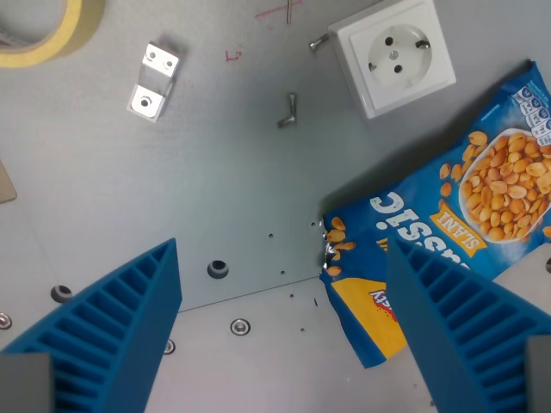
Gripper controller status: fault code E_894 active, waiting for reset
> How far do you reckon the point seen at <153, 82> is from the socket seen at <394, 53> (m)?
0.166 m
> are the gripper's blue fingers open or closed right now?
open
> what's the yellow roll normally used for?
sticking or masking things
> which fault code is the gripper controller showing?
E_894
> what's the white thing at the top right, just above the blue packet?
a power socket
